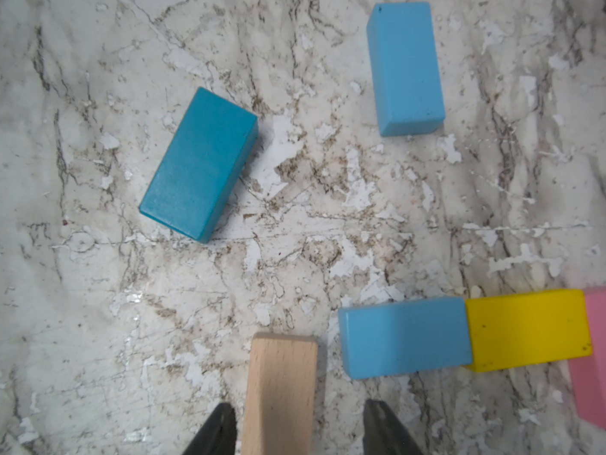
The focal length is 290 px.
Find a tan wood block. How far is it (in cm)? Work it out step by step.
Position in the image: (278, 418)
Edges: (244, 412), (312, 418)
Apparent size = sqrt((312 - 244)**2 + (418 - 412)**2) = 68 px
True size ~ 2.9 cm
Depth = focal length * true size / apparent size = 290 * 2.9 / 68 = 12.4 cm
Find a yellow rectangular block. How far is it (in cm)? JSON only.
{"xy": [524, 329], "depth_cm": 13.5}
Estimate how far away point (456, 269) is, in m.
0.151
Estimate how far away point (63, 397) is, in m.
0.130
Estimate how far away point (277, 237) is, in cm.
14.4
